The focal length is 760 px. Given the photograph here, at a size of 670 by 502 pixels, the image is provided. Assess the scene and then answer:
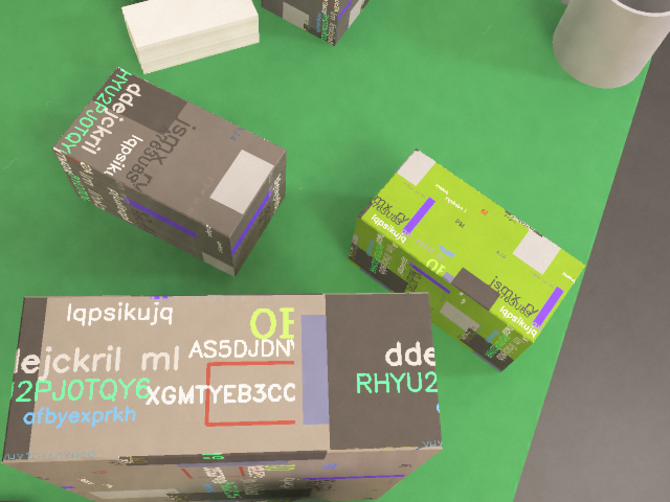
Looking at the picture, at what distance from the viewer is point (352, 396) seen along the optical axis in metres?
0.28

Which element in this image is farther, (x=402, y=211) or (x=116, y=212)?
(x=116, y=212)

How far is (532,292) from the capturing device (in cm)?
44.2

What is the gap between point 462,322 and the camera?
18.60 inches

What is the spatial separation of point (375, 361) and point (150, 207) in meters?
0.24

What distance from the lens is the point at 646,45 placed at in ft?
1.79

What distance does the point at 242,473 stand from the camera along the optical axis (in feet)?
1.03

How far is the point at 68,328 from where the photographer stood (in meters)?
0.28

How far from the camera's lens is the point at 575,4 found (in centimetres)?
55.8

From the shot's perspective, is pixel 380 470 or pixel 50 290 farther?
pixel 50 290

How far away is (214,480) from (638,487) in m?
0.95

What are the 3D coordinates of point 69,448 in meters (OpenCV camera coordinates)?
(-0.092, 0.069, 0.265)

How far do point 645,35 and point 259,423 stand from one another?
419 millimetres

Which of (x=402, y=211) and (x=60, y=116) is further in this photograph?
(x=60, y=116)

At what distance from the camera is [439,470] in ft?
1.53

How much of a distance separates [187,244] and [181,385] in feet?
0.75

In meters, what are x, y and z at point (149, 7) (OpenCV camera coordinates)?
(-0.135, -0.177, 0.552)

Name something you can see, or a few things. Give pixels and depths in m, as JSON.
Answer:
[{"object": "block", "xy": [188, 29], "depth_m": 0.547}, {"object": "box", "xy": [224, 395], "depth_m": 0.276}]
